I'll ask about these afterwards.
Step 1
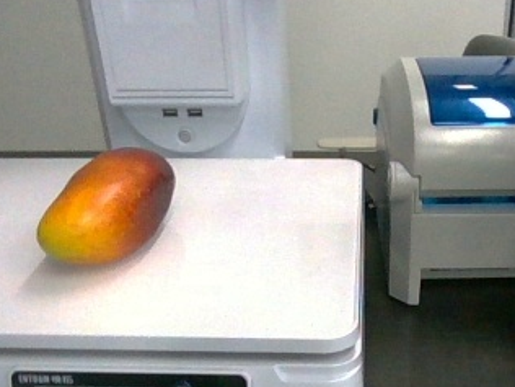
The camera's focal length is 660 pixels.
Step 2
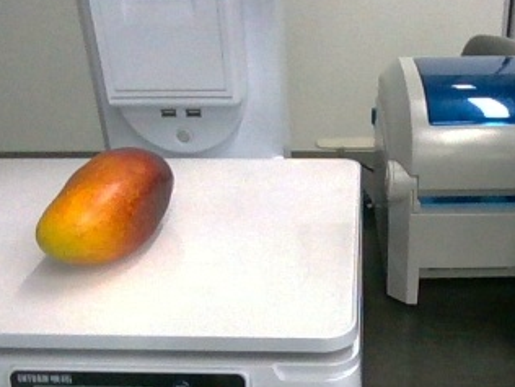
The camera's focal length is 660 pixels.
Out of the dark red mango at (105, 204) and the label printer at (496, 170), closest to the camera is the dark red mango.
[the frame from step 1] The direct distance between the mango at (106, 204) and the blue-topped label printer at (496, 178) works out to 27.1 cm.
